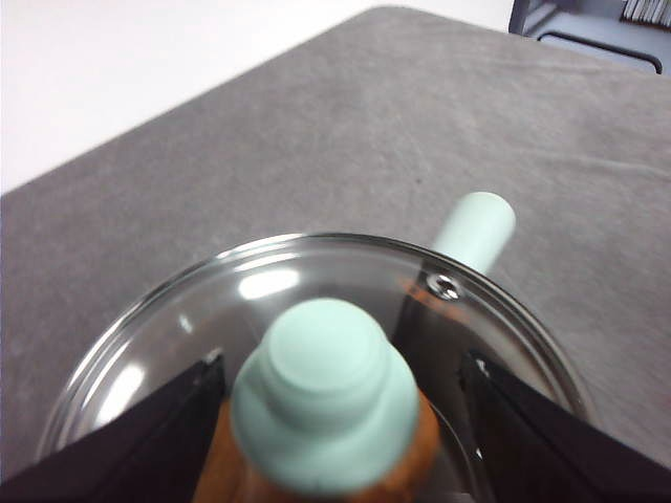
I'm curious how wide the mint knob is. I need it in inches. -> 1.8 inches
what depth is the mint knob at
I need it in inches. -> 4.1 inches
